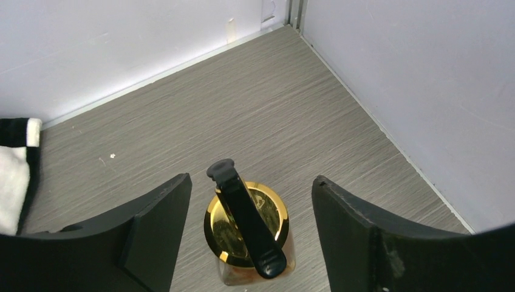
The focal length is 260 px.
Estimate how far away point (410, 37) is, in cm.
33.9
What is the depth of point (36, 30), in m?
0.34
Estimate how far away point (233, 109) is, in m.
0.44
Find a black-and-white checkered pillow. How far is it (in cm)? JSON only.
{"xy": [20, 130], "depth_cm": 40.3}
